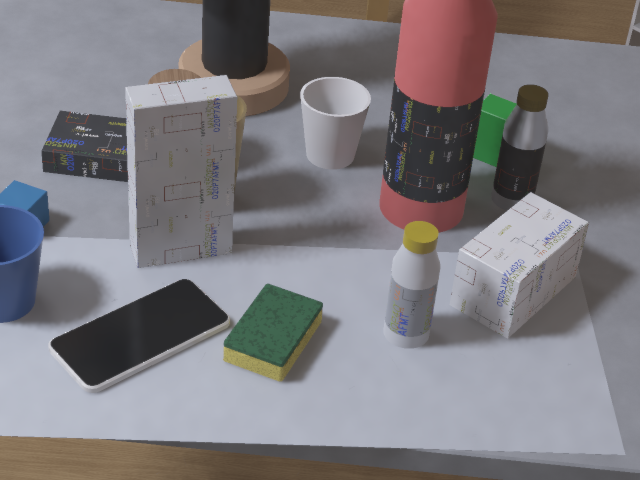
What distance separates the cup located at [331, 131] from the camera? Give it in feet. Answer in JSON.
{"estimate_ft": 4.6}

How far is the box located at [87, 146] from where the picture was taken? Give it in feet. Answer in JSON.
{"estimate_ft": 4.6}

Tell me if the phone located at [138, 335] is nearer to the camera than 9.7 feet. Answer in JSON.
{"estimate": true}

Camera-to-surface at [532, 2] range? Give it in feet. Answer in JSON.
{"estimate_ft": 11.4}

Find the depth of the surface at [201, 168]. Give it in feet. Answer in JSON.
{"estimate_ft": 4.1}

